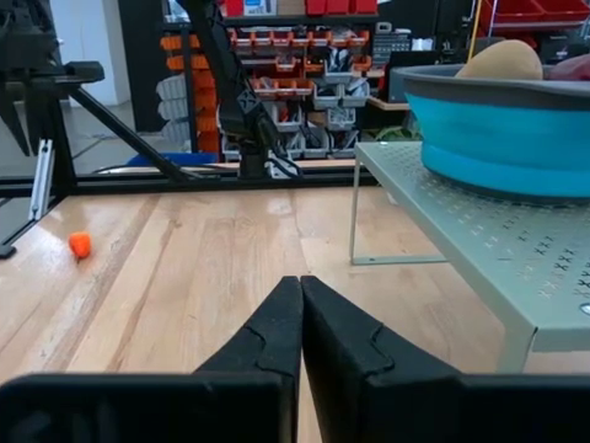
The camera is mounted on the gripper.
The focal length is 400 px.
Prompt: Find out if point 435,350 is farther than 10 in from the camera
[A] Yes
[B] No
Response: A

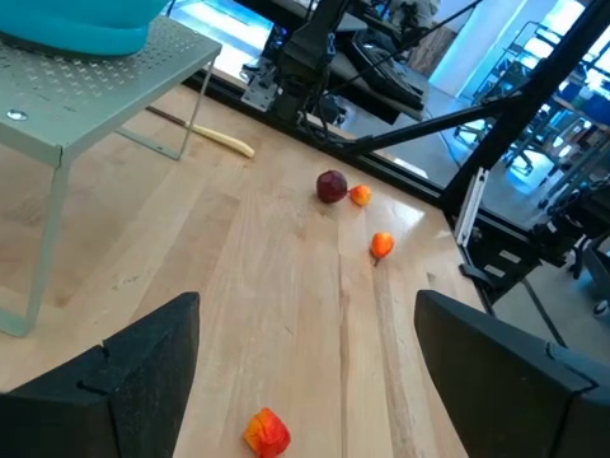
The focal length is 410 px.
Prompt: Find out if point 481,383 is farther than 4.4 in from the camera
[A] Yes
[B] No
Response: B

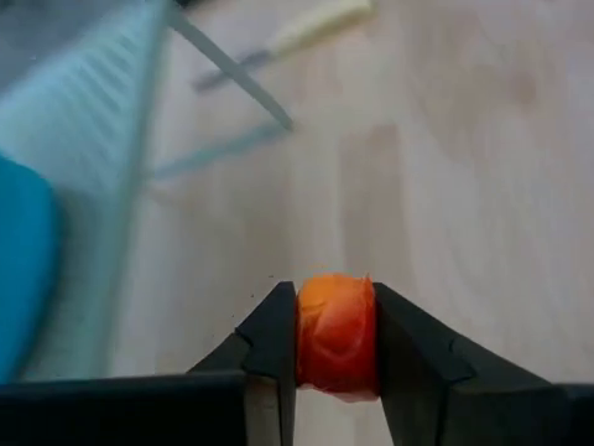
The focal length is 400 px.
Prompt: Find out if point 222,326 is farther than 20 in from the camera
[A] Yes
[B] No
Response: B

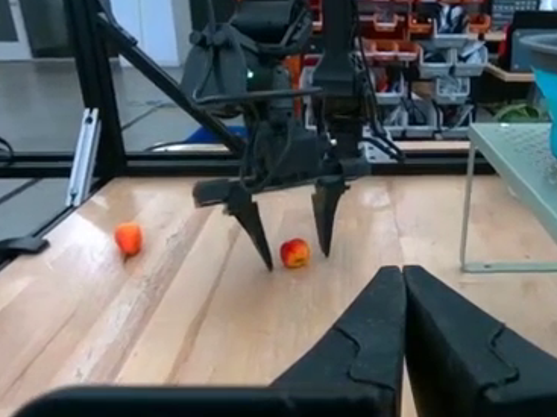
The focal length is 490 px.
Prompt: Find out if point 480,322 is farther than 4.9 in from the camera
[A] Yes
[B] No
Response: B

